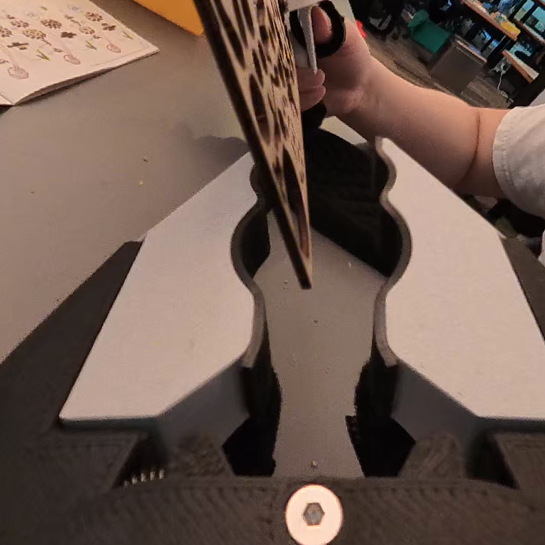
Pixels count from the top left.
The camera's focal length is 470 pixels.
Q1. How much depth separates the spot at [466, 474] from the spot at [81, 75]? Tell me briefly.
A1. The spot at [81, 75] is farther by 22.9 centimeters.

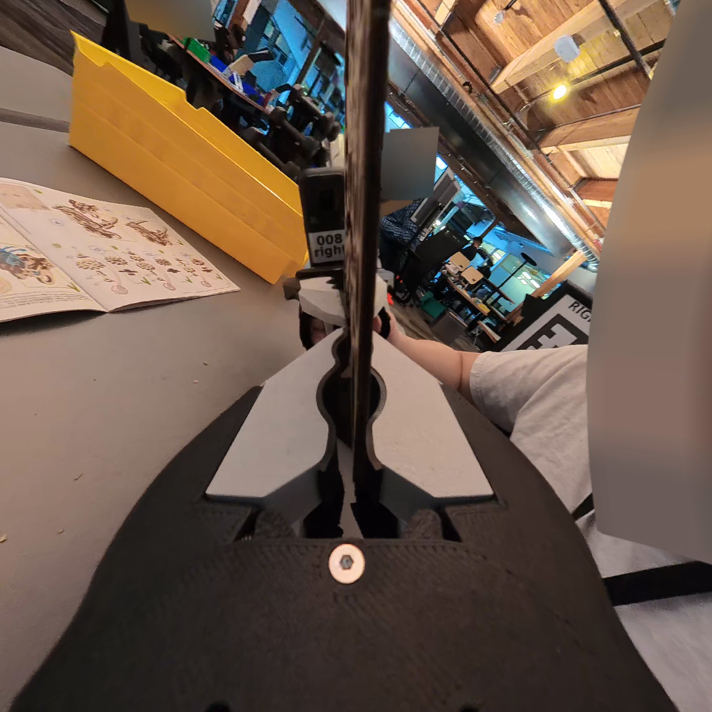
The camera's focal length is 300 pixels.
Q2. How much depth separates the spot at [208, 711] from the spot at [57, 424]? Tell me briefly.
A2. The spot at [57, 424] is farther by 11.0 centimeters.

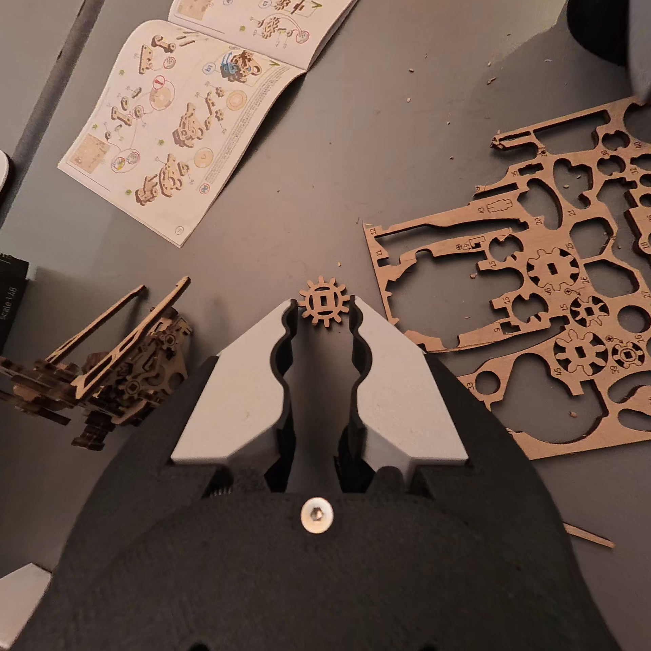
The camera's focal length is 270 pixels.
Q3. How much depth separates the spot at [125, 419] from the spot at [428, 280]? Tell me briefly.
A3. The spot at [428, 280] is farther by 2.4 centimeters.

